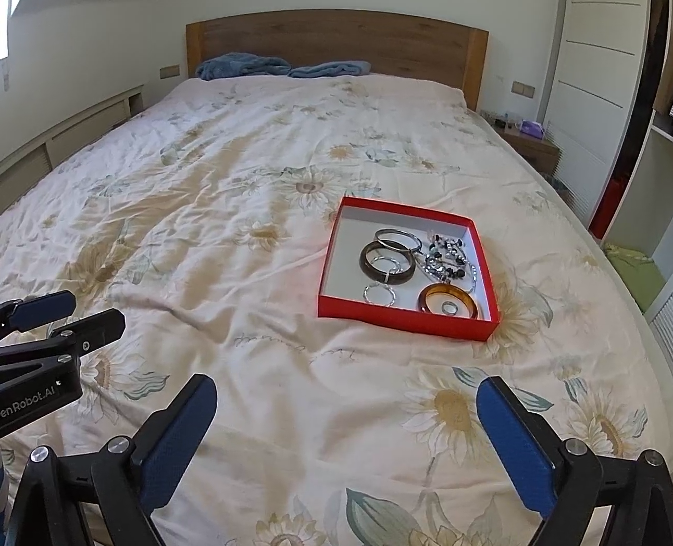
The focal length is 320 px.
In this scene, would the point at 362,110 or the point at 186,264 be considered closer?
the point at 186,264

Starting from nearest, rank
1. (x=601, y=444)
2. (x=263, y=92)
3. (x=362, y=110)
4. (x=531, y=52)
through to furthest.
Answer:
1. (x=601, y=444)
2. (x=362, y=110)
3. (x=263, y=92)
4. (x=531, y=52)

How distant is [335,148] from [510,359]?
622 millimetres

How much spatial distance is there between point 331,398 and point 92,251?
442mm

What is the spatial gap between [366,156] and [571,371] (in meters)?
0.609

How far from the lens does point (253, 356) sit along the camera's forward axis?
310mm

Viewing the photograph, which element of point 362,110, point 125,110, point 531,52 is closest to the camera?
point 362,110

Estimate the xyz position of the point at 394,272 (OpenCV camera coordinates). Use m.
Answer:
(0.076, -0.001, 0.420)

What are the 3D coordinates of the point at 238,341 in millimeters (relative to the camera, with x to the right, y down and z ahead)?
(-104, 72, 327)

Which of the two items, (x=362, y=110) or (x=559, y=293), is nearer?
(x=559, y=293)

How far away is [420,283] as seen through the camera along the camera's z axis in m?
0.411

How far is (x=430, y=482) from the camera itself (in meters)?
0.193

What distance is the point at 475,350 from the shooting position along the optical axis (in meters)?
0.326

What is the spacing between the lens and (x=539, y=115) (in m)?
1.670

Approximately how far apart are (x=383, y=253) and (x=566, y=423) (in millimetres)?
321

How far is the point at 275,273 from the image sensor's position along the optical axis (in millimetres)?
413

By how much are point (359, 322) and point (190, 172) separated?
487 millimetres

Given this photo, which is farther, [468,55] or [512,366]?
[468,55]

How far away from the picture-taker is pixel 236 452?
224 mm

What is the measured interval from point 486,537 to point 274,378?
23.2 cm

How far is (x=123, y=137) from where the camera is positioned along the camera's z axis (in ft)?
3.151

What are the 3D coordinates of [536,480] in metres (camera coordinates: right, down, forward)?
(0.052, 0.054, 0.059)

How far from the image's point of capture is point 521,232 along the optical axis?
18.99 inches
